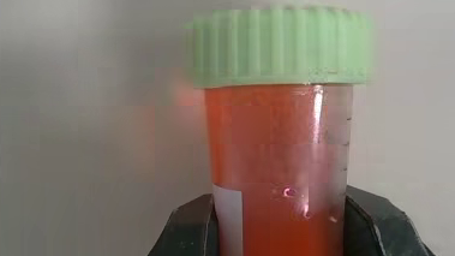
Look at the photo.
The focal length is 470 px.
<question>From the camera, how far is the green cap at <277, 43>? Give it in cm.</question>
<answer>Maybe 7.2 cm.</answer>
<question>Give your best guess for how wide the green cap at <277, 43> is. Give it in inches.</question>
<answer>About 0.4 in across.</answer>
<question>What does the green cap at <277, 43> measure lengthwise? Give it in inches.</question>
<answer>I'd put the green cap at <277, 43> at 1.2 in.</answer>
